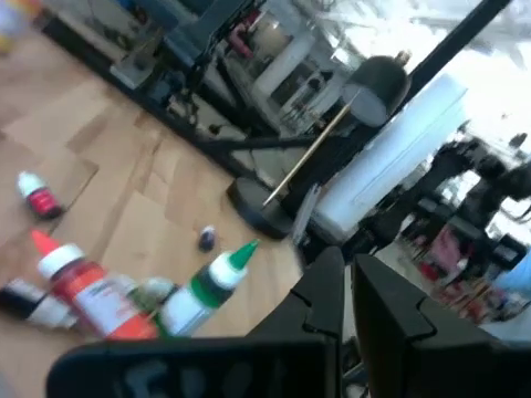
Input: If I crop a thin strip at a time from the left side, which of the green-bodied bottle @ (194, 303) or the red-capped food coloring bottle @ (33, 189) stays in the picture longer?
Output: The green-bodied bottle.
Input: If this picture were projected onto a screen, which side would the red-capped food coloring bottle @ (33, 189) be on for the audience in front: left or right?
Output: Left.
